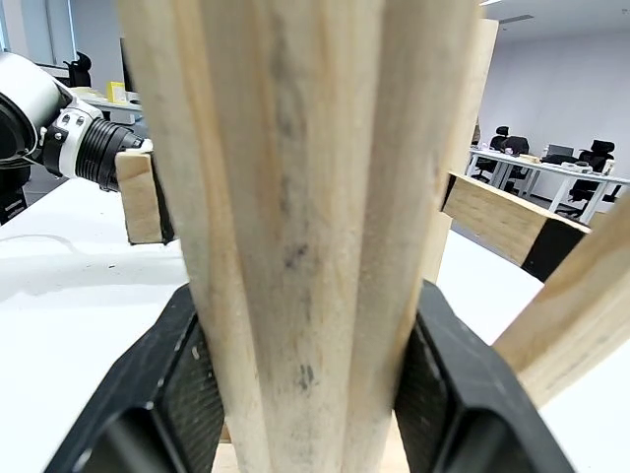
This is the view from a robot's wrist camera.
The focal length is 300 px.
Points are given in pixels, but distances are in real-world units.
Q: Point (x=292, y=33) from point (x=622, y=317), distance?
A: 102 mm
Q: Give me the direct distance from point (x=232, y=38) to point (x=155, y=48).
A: 17 mm
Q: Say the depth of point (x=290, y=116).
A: 72 mm
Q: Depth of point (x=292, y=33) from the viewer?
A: 58 mm
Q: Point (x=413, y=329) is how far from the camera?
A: 60 mm
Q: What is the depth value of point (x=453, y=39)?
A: 56 mm
